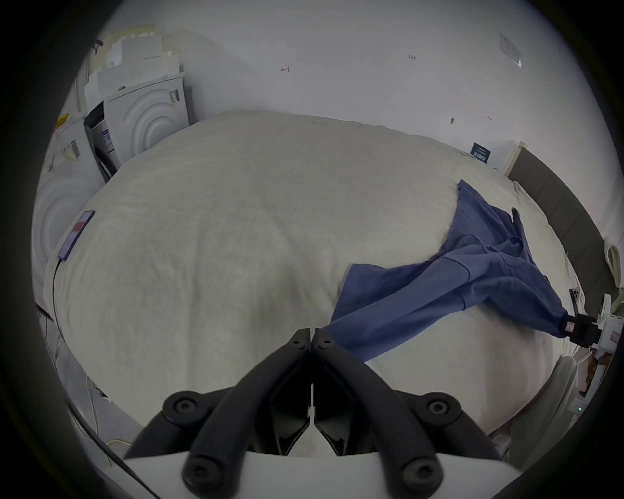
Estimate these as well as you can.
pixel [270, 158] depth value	37.7 centimetres
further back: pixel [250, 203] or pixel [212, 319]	pixel [250, 203]
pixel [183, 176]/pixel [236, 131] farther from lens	pixel [236, 131]
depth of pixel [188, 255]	21.0 centimetres
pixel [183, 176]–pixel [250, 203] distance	21.5 centimetres
